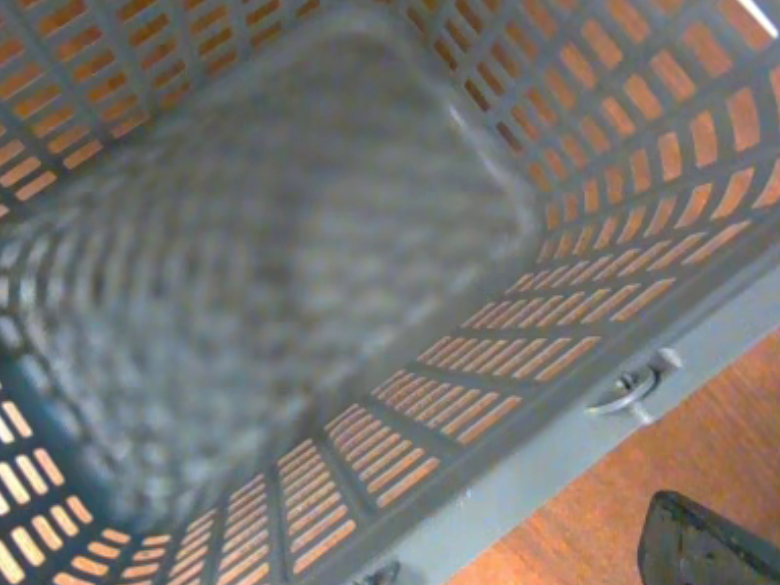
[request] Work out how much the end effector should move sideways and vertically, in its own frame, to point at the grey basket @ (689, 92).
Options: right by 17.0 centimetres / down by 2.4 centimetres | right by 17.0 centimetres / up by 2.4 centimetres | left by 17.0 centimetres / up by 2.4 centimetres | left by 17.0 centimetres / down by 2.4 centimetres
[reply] right by 17.0 centimetres / up by 2.4 centimetres
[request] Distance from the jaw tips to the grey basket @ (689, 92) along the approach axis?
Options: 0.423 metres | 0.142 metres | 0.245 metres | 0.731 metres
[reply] 0.245 metres
